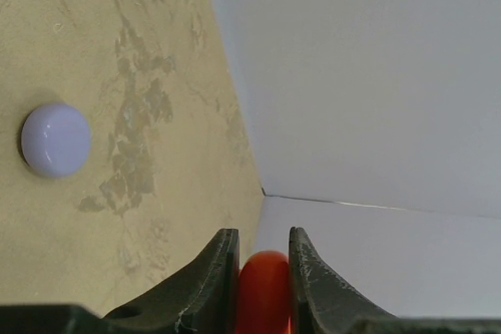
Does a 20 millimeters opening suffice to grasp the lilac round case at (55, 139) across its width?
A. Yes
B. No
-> B.
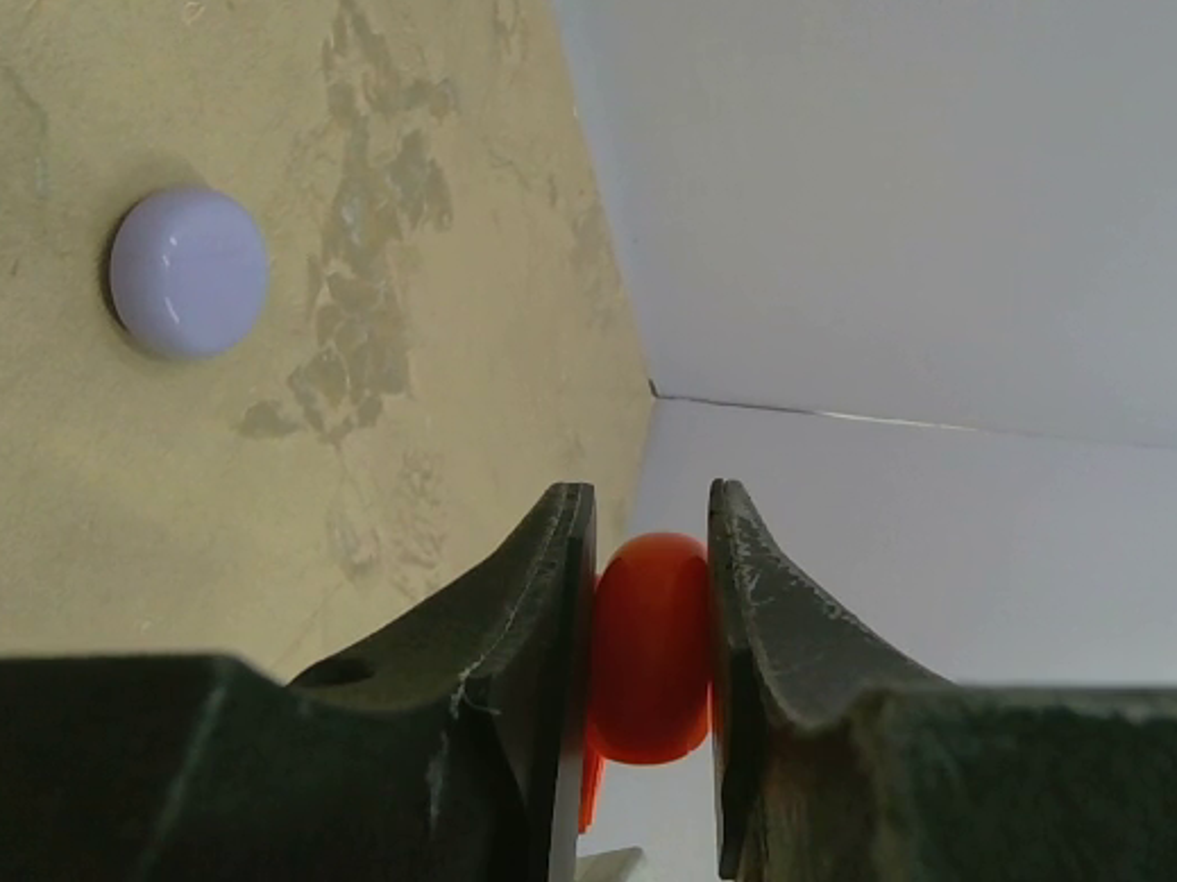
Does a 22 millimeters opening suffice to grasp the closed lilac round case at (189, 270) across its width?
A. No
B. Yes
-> A.
